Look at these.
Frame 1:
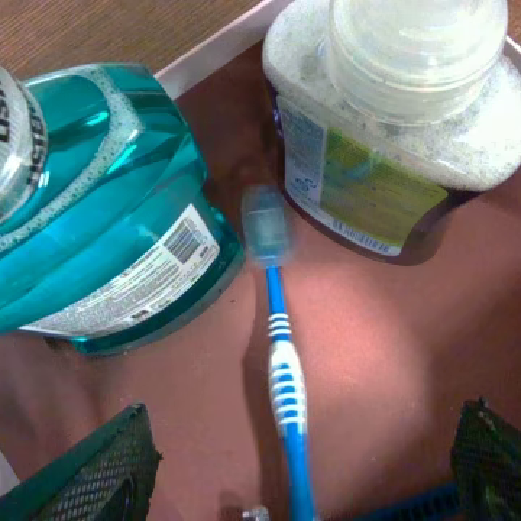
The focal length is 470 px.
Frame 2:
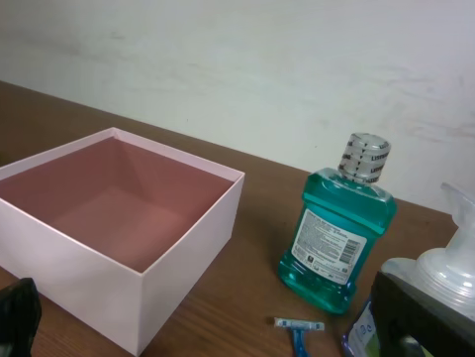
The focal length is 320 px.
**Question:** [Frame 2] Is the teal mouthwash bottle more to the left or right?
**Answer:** right

